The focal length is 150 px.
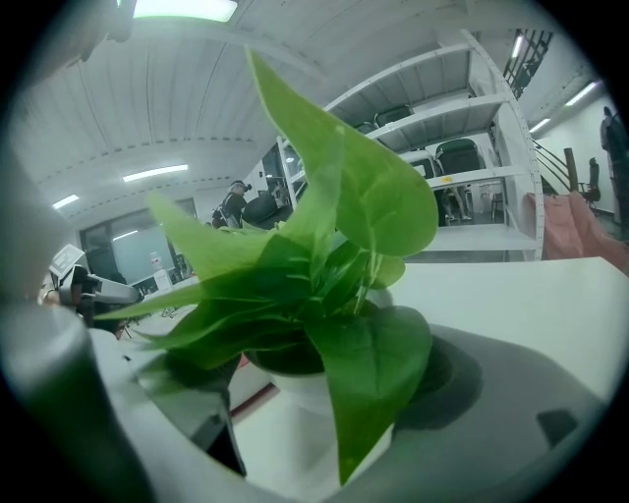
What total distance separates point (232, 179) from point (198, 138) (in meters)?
2.030

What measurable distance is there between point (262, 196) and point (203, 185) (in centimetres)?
402.1

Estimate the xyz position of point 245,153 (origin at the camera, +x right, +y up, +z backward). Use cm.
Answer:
(-148.1, 205.3, -267.6)

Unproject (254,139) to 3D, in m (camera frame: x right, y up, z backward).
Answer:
(-1.161, 2.130, -2.342)

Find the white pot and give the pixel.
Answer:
(294,388)

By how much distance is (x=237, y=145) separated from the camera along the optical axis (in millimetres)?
2360

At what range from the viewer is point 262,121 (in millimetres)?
1912

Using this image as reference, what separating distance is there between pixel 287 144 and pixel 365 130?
32.41 inches

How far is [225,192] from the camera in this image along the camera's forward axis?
373.2 centimetres

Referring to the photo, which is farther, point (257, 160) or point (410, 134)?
point (257, 160)

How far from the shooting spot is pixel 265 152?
2.754m

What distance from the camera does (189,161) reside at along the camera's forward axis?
7.014 ft

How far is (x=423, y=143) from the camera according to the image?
0.962m

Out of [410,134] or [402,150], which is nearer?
[410,134]

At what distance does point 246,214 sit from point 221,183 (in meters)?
3.912

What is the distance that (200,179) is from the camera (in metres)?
2.997

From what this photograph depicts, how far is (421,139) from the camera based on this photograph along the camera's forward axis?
0.876 m

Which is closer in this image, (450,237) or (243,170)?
(450,237)
